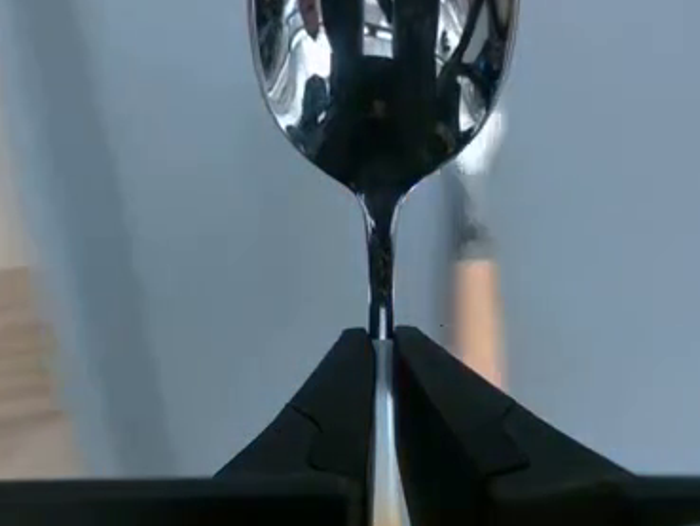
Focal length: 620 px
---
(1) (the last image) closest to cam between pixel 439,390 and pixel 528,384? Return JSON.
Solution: {"value": "pixel 439,390"}
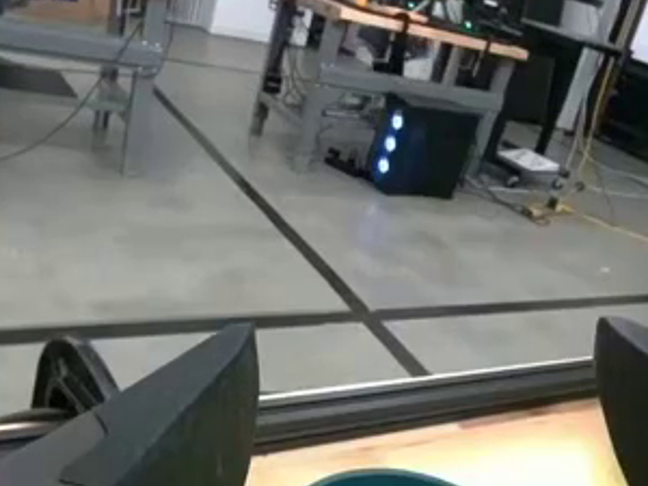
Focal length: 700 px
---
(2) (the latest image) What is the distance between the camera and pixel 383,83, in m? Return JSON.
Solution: {"value_m": 3.007}
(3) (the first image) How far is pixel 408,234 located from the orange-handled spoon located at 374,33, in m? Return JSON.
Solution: {"value_m": 0.101}
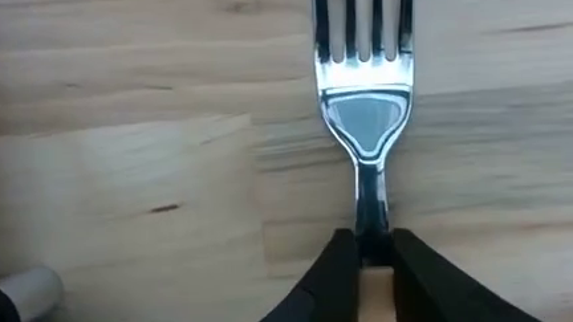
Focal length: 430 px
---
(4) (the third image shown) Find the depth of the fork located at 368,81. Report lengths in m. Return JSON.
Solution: {"value_m": 0.094}
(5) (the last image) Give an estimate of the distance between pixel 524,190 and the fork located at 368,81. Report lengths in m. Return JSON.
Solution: {"value_m": 0.046}
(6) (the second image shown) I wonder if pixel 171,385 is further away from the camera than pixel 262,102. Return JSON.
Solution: {"value": false}
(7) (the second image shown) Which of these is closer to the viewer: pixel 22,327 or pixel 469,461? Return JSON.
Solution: {"value": "pixel 469,461"}
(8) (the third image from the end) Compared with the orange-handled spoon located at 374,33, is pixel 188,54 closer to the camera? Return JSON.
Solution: {"value": false}
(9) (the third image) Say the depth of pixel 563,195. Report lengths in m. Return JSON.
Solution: {"value_m": 0.096}
